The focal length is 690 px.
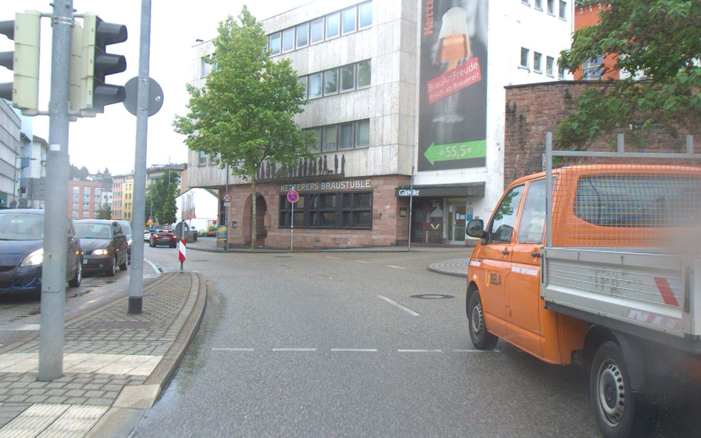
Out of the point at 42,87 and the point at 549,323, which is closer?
the point at 549,323

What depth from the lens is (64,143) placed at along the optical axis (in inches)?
241

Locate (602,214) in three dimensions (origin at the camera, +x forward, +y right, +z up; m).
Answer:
(5.36, 1.98, 0.03)

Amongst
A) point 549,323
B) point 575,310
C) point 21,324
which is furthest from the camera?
point 21,324

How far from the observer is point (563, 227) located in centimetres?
624

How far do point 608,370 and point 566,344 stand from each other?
0.36m

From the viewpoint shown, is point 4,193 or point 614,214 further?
point 4,193

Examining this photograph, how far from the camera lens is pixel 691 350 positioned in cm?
311

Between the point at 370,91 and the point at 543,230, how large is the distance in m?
33.8

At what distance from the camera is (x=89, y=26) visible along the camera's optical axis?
20.1 feet

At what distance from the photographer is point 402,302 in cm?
1276

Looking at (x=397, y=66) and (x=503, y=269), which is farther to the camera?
(x=397, y=66)

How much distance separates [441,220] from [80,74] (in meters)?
31.1

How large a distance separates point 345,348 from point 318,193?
1387 inches

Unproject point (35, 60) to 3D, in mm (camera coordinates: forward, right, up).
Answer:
(6110, -2774, 1332)

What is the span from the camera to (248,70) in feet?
131

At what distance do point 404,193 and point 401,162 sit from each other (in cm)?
180

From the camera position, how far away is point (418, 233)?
38573 millimetres

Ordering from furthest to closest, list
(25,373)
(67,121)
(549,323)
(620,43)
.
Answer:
(620,43) > (25,373) > (67,121) > (549,323)

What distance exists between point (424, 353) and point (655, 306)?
14.2 feet

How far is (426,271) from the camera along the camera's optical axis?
2089cm

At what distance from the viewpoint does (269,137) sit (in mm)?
39139

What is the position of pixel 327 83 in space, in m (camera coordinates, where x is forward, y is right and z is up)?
(44.90, -1.48, 8.51)
